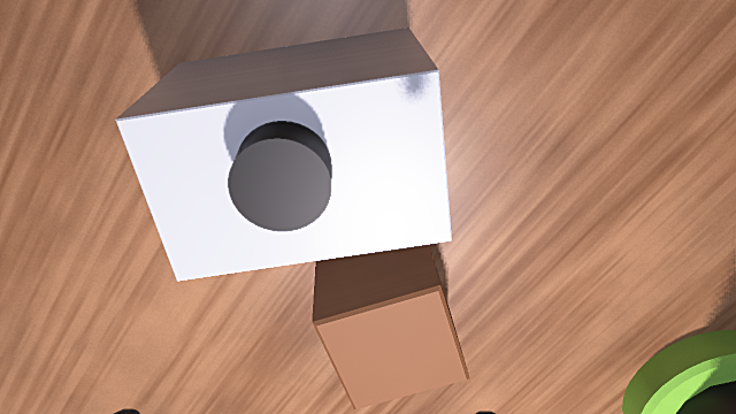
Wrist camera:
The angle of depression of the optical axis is 62°.
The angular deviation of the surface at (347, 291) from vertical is 0°.
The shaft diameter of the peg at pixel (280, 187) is 3 centimeters.
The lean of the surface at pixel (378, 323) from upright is 90°.
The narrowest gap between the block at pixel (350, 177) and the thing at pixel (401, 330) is 3 centimeters.
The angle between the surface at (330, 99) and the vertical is 90°.
